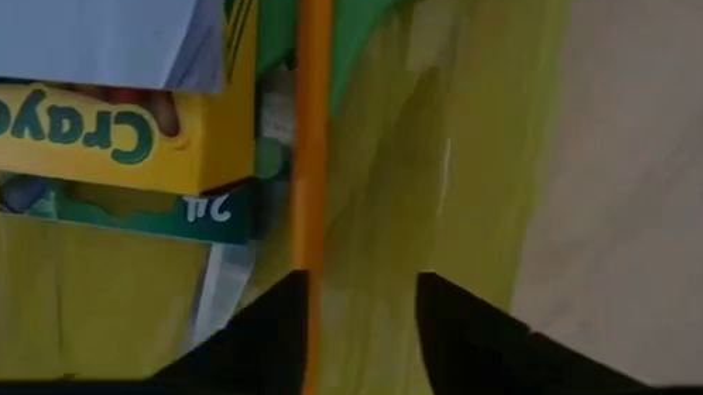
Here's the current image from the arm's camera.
(1) If the picture were flipped upside down, would the orange pencil at column 312, row 169 be below the pouch at column 366, row 360?
Solution: Yes.
(2) To drop the pale blue notepad at column 40, row 14 out of the shot soonest, which way should the camera pan, right or left?
Solution: Right.
(3) Does moving the pale blue notepad at column 40, row 14 leftward, as the camera sees it, eat into the gap between it and the pouch at column 366, row 360?
Solution: No.
(4) At a constant speed, which of the pouch at column 366, row 360 or the pale blue notepad at column 40, row 14 would the camera reach later if heading straight for it?
Solution: The pouch.
